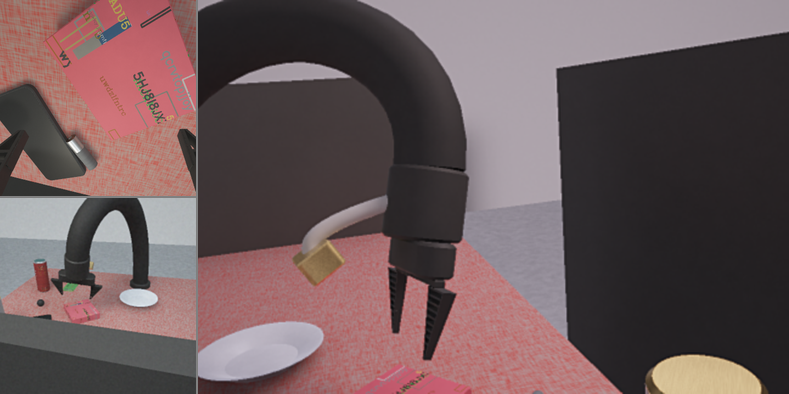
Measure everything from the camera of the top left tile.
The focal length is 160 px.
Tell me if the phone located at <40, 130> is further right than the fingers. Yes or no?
No

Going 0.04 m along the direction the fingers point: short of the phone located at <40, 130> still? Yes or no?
Yes

